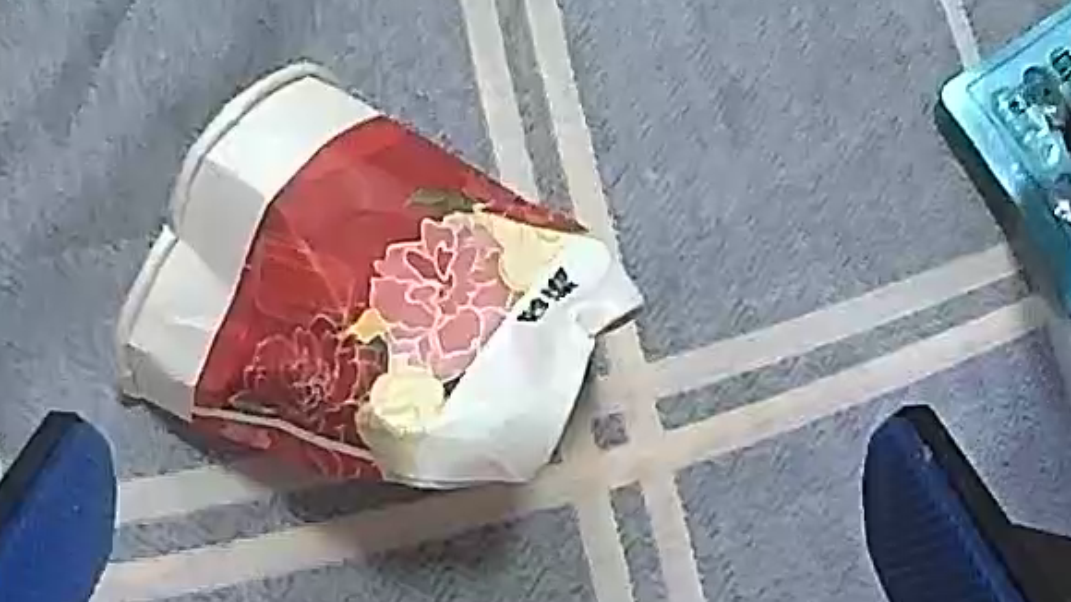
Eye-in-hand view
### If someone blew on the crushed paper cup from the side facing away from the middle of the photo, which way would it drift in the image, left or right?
right

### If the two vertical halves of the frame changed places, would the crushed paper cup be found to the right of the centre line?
yes

